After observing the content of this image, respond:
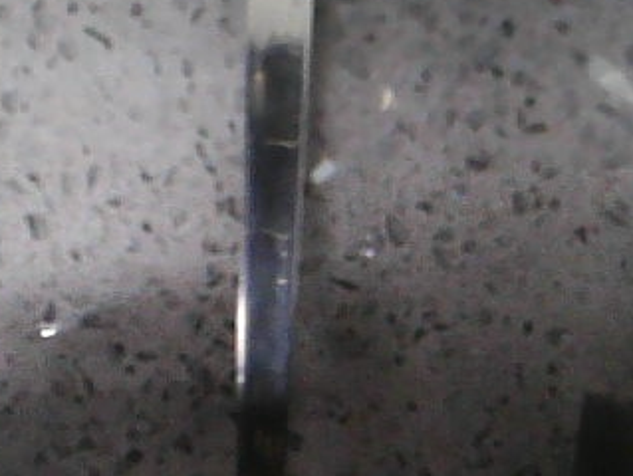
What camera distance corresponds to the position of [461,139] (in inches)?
4.92

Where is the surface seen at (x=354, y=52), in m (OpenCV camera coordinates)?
(0.005, -0.023, 0.123)

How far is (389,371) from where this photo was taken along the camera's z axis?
0.416 ft

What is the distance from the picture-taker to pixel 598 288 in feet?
0.421

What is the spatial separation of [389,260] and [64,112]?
45 millimetres

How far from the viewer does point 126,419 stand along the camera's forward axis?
0.407ft

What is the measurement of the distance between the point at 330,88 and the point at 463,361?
39 millimetres

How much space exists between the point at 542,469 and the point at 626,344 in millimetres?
19

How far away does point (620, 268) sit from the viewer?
12.8 cm

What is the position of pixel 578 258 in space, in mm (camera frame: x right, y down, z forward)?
(33, 3, 128)

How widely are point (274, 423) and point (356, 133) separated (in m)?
0.038

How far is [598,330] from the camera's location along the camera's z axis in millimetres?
129

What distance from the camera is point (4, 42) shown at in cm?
11.8

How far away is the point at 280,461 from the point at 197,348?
0.018 m

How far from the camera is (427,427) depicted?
0.128m

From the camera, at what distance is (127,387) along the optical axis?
124 millimetres

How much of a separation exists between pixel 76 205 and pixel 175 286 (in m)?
0.016

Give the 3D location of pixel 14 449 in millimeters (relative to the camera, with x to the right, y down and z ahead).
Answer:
(-39, 27, 123)
